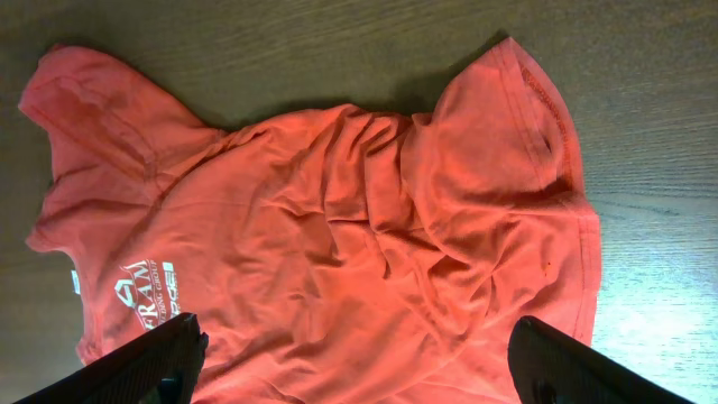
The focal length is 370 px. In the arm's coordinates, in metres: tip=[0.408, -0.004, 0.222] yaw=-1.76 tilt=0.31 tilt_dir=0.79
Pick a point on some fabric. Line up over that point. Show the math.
Fabric: at (360, 235)
Spot straight below the gripper: (423, 183)
Offset right in the picture ≈ -0.053 m
Offset up in the picture ≈ -0.052 m
Picture right, in the arm's axes = (cos(yaw), sin(yaw)) = (cos(-1.76), sin(-1.76)) = (-0.188, -0.982)
Picture up, in the arm's axes = (-sin(yaw), cos(yaw)) = (0.982, -0.188)
Move = offset right × picture right + offset up × picture up = -0.053 × (-0.188, -0.982) + (-0.052) × (0.982, -0.188) = (-0.041, 0.062) m
New position = tip + move = (0.408, -0.004) + (-0.041, 0.062) = (0.367, 0.058) m
Distance to move = √((-0.041)² + 0.062²) = 0.074 m
Already lined up (within 0.02 m)? 0.074 ≥ 0.02, so no
